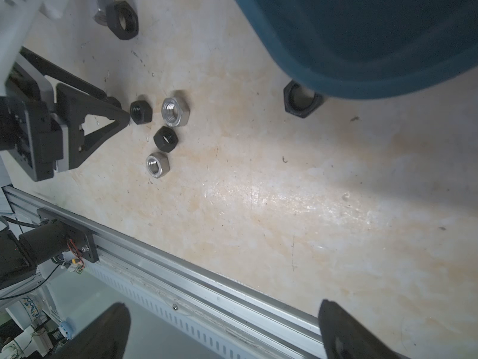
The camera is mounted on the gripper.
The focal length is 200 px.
The Euclidean distance from the gripper fingertips to the silver nut near [176, 111] is 6.5 inches.
Projected onto the approach axis, the distance from the fingertips to the larger black nut near [122, 20] comes to 6.4 inches.
To aim the arm at the larger black nut near [122, 20], jog it 3.7 inches left and 5.3 inches up.
